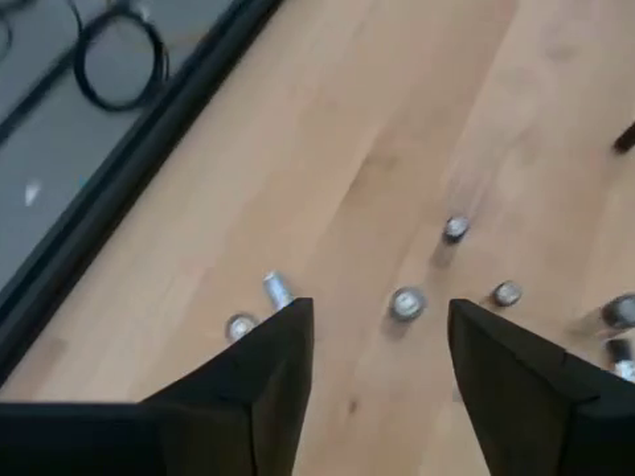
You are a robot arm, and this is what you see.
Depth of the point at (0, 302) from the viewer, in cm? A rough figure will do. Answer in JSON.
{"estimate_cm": 22}

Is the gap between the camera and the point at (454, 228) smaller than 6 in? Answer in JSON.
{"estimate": false}

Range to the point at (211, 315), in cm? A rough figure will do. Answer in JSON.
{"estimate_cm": 23}

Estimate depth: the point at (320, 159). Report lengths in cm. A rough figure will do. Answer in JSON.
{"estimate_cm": 26}

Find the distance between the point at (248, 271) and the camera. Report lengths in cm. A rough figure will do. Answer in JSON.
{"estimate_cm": 24}

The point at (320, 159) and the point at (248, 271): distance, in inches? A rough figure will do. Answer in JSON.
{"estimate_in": 3}

